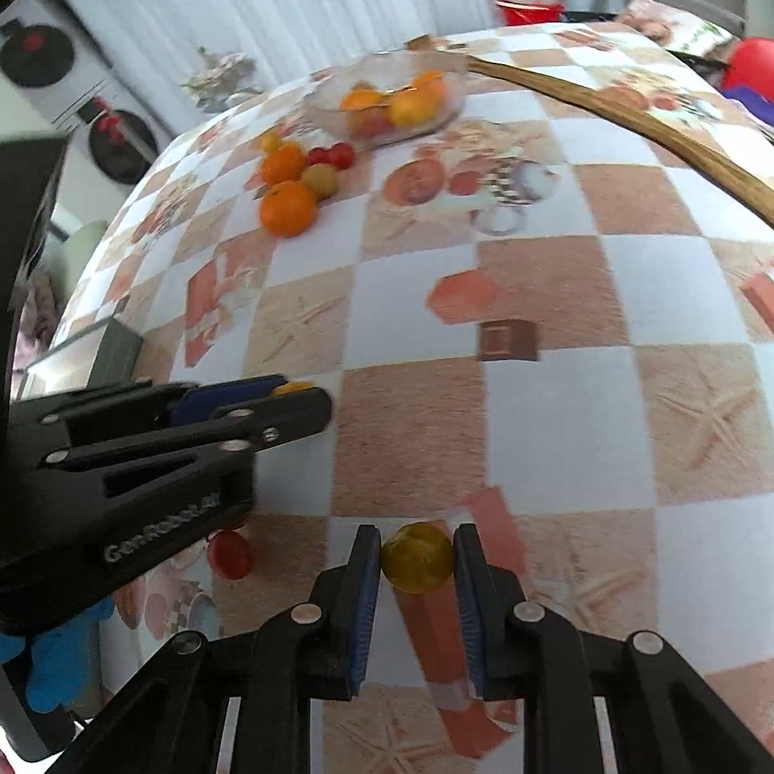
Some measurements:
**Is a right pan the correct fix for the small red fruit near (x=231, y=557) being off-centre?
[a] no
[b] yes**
[a] no

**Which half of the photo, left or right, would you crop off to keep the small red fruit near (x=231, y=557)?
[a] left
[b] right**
[b] right

